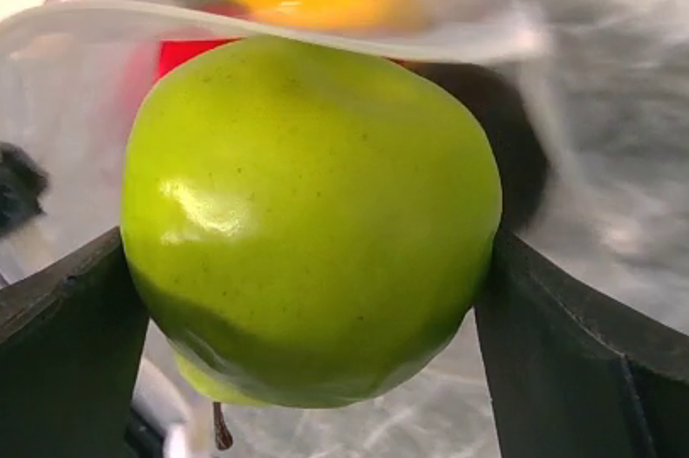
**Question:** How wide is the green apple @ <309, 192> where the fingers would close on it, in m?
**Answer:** roughly 0.065 m

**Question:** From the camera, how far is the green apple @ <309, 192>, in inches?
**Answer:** roughly 3.9 in

